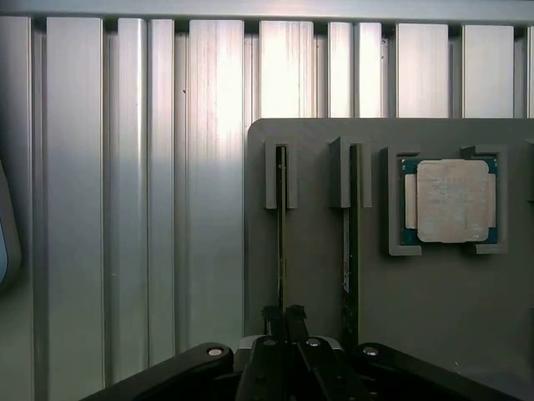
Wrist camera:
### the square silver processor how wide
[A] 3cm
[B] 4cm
B

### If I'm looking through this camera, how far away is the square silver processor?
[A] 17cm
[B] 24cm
A

